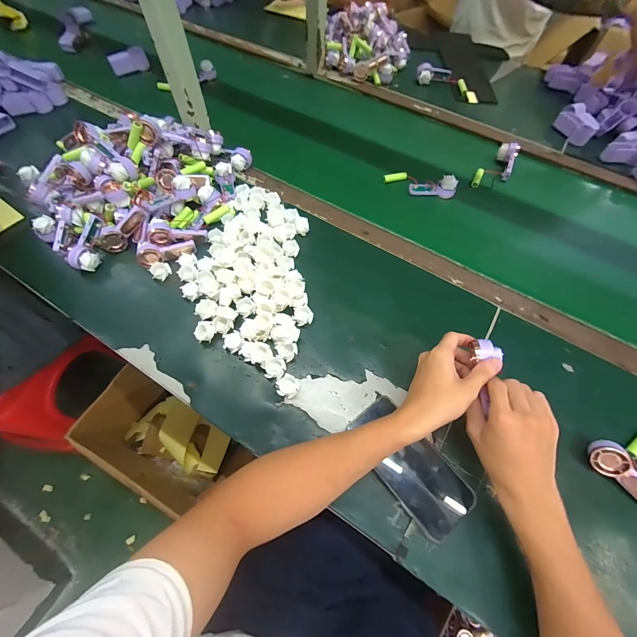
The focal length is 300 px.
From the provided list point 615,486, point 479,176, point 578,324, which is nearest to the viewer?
point 615,486

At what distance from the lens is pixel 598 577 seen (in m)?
0.355

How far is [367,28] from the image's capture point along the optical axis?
0.790 meters

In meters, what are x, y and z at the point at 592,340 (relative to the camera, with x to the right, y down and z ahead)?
(0.430, 0.035, 0.471)

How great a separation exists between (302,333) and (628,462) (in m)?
0.449

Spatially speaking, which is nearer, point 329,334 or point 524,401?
point 524,401

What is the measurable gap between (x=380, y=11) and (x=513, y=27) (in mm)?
485

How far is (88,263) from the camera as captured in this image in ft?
1.632

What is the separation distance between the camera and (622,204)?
609 millimetres

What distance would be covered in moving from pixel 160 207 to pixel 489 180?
2.199 feet

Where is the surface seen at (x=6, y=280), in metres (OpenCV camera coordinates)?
(-0.659, -0.080, 0.633)

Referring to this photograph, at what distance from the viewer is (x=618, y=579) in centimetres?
35.5

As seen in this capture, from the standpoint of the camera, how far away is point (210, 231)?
1.766ft

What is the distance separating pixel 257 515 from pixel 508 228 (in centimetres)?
72.2

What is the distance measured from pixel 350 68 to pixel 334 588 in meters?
1.122

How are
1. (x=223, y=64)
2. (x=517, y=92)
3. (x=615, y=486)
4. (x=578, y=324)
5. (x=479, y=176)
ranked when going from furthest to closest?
(x=517, y=92)
(x=223, y=64)
(x=479, y=176)
(x=578, y=324)
(x=615, y=486)

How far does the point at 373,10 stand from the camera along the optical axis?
30.92 inches

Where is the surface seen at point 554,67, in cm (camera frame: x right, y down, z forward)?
(65.1, -69.1, 82.7)

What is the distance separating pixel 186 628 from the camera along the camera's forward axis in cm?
22.3

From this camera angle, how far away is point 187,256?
0.516 meters

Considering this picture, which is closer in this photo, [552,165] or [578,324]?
[578,324]

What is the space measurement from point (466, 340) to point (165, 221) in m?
0.509

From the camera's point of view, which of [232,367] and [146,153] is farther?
[146,153]
